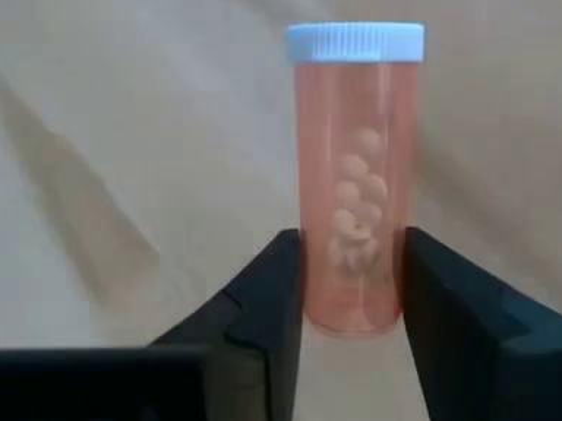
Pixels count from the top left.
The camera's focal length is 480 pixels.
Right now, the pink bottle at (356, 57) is 46 mm from the gripper tips.
